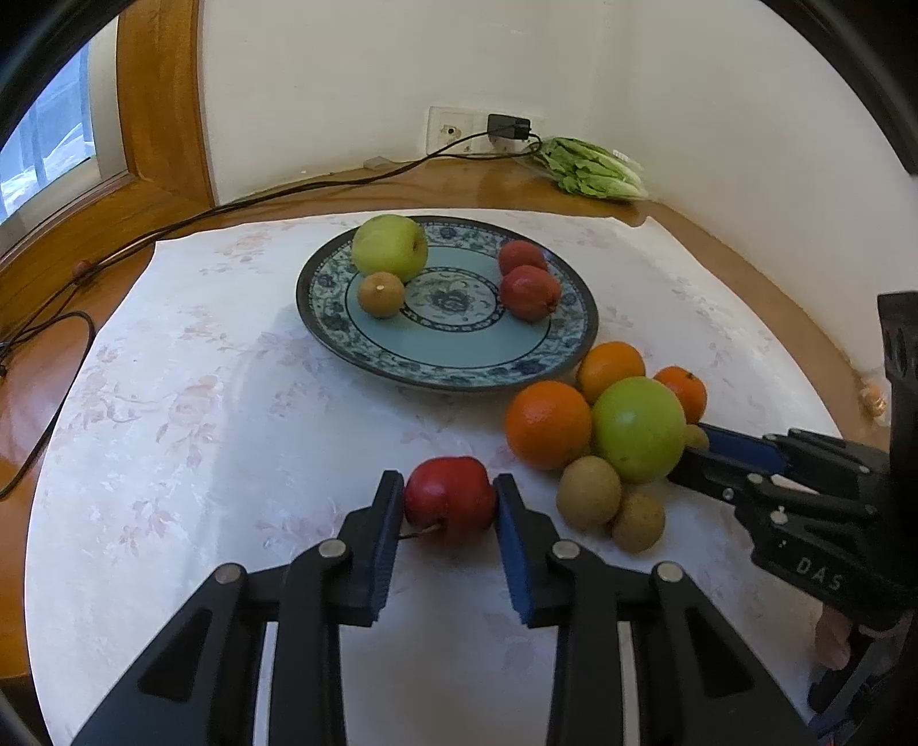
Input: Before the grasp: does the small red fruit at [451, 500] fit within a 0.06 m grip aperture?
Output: Yes.
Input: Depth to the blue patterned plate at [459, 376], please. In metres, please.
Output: 0.160
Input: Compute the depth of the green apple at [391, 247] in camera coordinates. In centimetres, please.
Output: 17.7
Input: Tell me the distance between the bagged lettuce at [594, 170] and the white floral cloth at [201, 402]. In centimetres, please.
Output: 56.5
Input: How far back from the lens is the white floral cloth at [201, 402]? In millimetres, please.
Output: 142
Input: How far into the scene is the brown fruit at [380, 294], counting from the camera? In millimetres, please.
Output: 170
